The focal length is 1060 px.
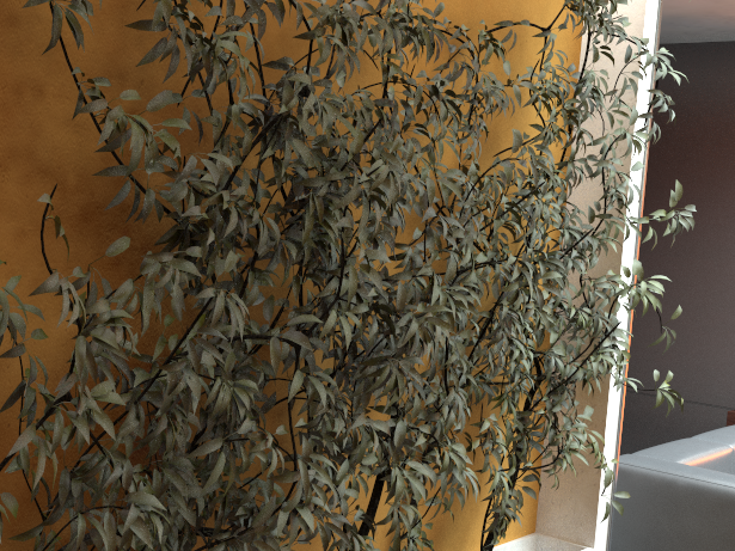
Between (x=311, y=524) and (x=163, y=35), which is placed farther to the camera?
(x=163, y=35)

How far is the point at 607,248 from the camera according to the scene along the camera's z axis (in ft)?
12.6

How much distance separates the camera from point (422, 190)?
2.67 metres

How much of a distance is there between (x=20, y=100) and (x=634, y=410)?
19.6 ft

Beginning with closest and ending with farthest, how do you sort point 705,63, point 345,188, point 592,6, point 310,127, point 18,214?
point 18,214 < point 310,127 < point 345,188 < point 592,6 < point 705,63

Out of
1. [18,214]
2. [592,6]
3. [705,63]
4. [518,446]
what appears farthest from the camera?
[705,63]

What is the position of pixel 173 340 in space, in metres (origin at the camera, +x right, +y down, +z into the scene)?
(-0.38, 0.13, 2.08)

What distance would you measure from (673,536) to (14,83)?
3344mm

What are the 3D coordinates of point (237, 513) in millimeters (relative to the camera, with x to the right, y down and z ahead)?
(-305, 556, 2481)

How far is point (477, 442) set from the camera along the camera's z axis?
3164mm

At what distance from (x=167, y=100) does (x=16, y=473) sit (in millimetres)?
862

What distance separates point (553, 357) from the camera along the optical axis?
143 inches

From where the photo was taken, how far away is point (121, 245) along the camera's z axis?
2064 millimetres

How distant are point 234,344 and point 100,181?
0.48 m

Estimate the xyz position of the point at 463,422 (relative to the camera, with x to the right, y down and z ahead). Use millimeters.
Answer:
(266, 411, 2991)

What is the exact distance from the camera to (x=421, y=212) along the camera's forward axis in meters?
3.11

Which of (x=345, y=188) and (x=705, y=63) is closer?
(x=345, y=188)

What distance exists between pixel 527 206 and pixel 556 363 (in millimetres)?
746

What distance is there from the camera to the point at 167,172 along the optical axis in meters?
2.07

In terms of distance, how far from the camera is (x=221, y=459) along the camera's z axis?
209 centimetres

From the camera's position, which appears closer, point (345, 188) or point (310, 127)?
point (310, 127)

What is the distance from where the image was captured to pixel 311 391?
7.60ft

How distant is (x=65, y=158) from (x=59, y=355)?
17.0 inches
